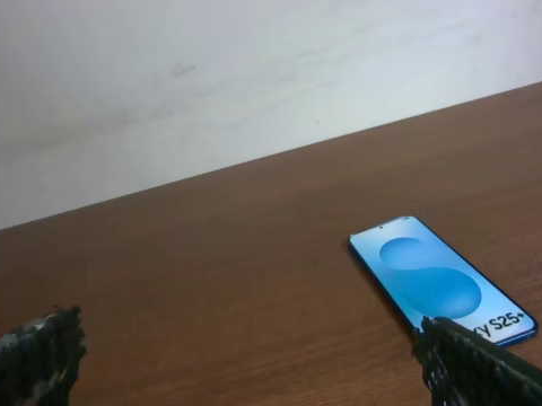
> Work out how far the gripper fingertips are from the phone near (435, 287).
Around 0.249 meters, I'd say.
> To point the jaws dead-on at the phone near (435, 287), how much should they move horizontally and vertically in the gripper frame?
Move 0.145 meters to the right and 0.118 meters down.
